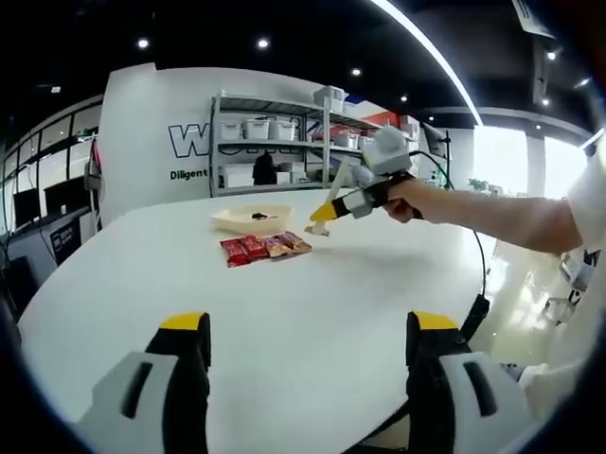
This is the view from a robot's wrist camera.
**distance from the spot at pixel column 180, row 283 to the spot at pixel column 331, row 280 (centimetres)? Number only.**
22.8

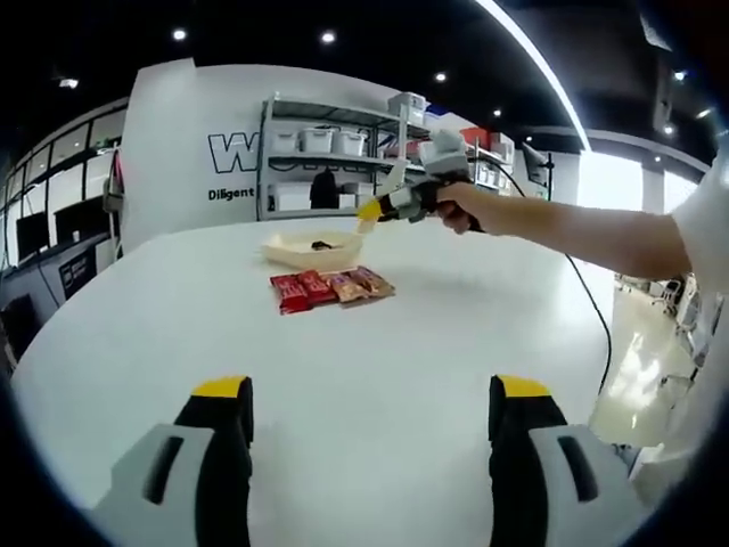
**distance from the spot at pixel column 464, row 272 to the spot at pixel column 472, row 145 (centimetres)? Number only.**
387.8

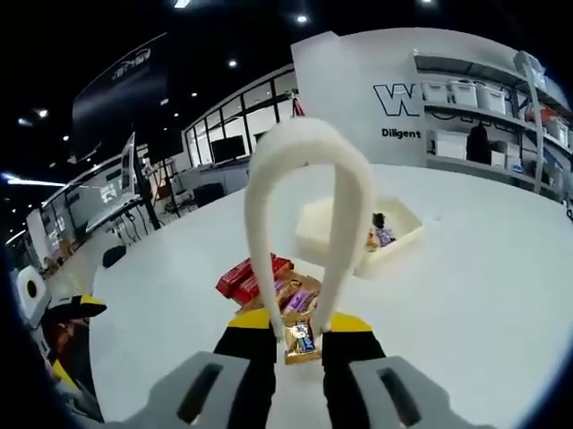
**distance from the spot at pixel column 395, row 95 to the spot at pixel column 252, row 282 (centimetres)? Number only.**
249.5

